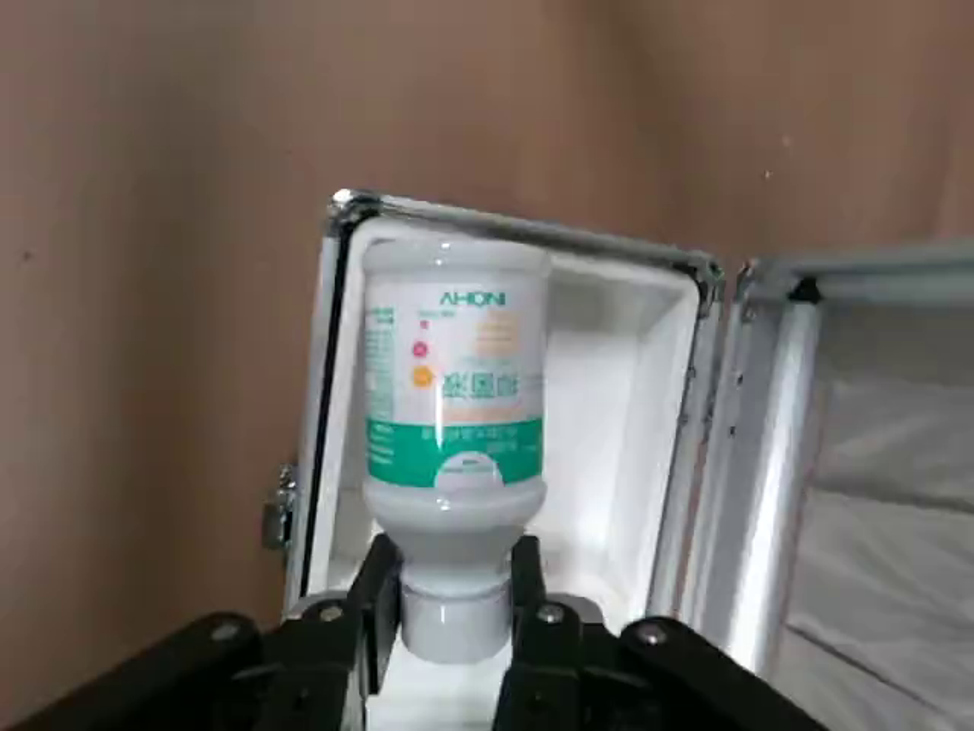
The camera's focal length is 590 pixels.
[INFO] the hydrogen peroxide real-world length (cm): 10
[INFO] the hydrogen peroxide width (real) (cm): 4
[INFO] less depth (the hydrogen peroxide vs the open case): hydrogen peroxide
